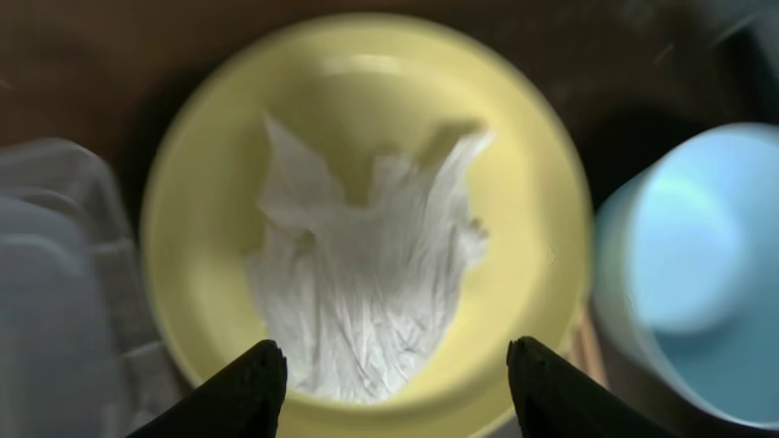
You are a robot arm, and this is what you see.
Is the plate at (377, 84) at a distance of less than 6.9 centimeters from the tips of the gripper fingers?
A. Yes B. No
B. No
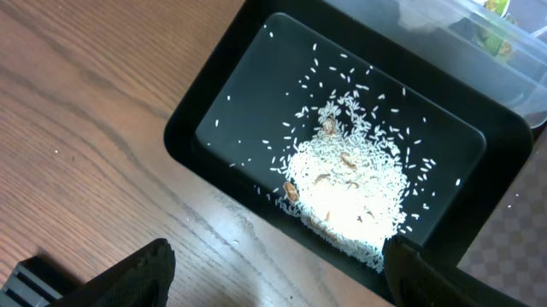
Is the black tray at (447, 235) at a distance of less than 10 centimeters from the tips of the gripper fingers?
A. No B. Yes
A. No
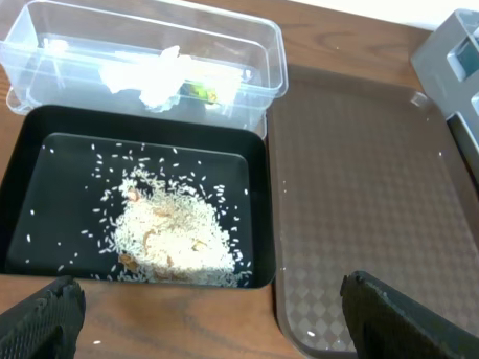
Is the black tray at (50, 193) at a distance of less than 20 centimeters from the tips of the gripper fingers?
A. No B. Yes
A. No
